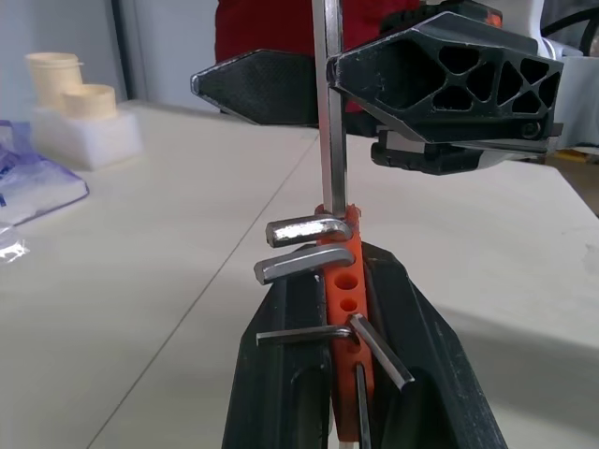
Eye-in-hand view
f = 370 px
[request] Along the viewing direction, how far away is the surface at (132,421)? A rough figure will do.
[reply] Maybe 0.20 m.
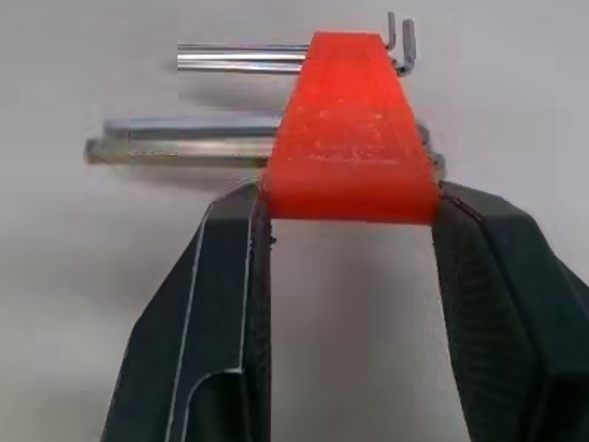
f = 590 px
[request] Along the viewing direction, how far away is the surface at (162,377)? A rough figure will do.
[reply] Maybe 0.06 m.
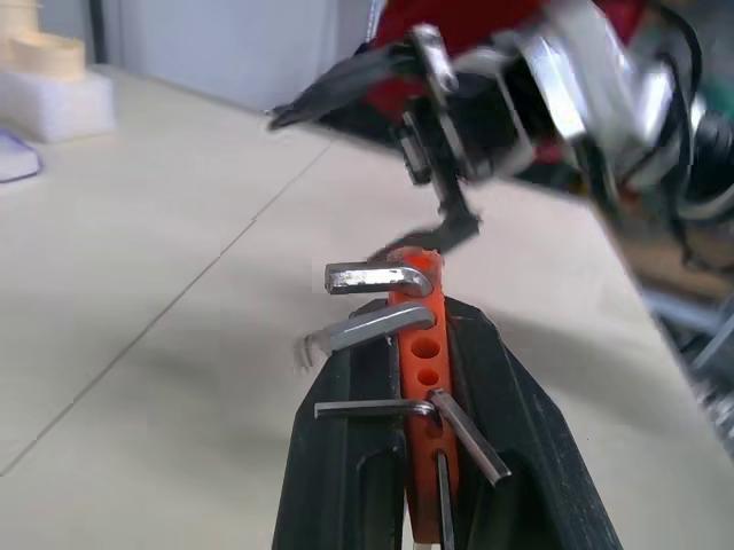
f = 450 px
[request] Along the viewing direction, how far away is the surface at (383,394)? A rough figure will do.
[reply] Maybe 0.07 m.
